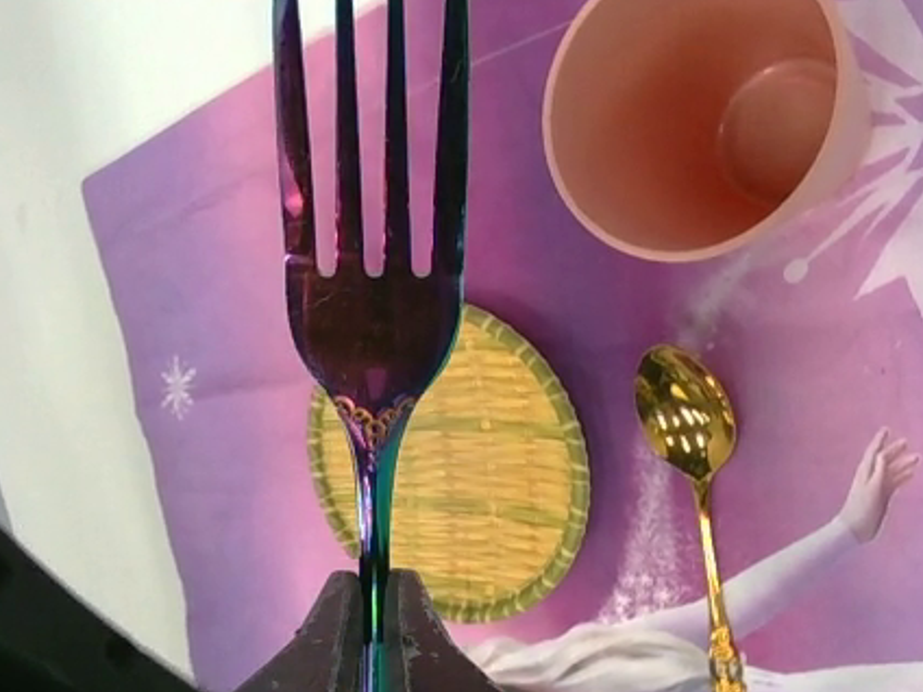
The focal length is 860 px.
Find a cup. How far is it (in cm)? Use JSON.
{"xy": [706, 96], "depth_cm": 33.4}
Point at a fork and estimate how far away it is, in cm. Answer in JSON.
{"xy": [371, 336], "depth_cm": 13.0}
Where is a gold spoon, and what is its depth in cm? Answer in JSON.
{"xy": [682, 401], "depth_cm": 36.4}
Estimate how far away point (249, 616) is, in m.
0.611
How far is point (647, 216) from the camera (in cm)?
28.5
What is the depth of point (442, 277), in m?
0.127
